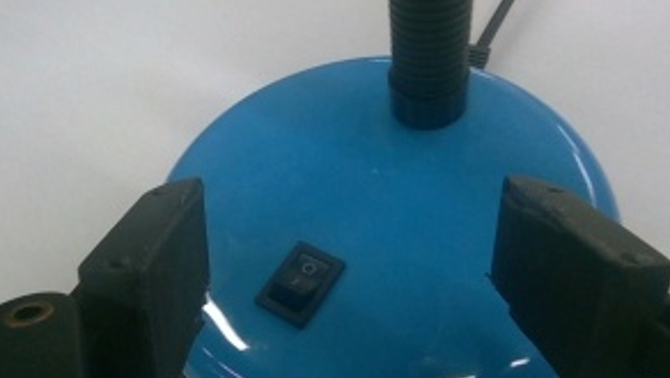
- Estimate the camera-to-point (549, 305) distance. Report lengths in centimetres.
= 8.5
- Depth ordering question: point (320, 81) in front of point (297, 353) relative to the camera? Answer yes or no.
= no
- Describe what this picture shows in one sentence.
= Dark gripper fingers are held over a round, glossy blue base that has a black rocker switch and a ribbed black stem, resting on a pale surface.
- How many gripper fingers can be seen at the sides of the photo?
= Two fingers
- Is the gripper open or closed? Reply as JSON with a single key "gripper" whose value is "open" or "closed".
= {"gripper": "open"}
